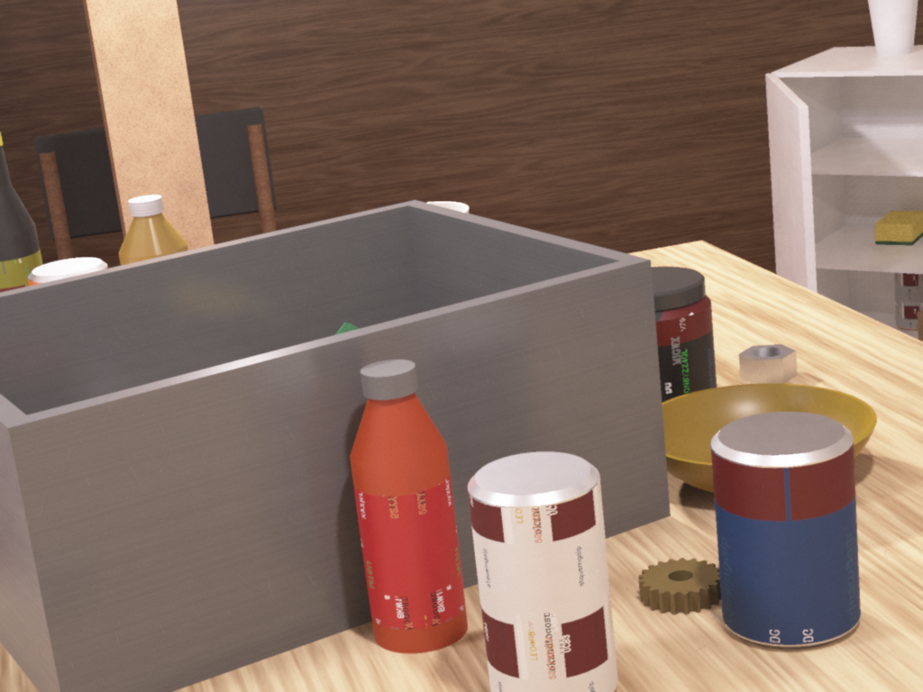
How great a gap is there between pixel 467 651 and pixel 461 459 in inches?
4.64

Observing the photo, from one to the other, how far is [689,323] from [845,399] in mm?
135

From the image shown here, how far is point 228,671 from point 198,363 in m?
0.321

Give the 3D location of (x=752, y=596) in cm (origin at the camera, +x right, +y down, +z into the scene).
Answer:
(15.3, 13.2, 86.8)

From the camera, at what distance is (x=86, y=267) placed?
1.382 metres

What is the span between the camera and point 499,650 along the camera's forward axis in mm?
827

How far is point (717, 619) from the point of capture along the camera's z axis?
914mm

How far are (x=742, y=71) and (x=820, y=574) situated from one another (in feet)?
11.919

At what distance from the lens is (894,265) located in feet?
9.250

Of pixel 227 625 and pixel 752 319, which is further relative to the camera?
pixel 752 319

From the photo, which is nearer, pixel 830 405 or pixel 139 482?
pixel 139 482

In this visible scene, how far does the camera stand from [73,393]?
114.0cm

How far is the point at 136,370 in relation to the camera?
1161mm

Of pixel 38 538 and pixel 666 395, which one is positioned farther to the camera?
pixel 666 395

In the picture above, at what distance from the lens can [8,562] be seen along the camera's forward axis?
2.976 feet

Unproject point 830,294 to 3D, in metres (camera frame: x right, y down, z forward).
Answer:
(0.692, -0.097, 3.094)

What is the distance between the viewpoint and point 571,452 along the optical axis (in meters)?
1.008

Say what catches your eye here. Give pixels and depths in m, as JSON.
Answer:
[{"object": "bottle", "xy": [406, 516], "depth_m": 0.890}, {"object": "can", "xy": [787, 529], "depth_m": 0.848}]
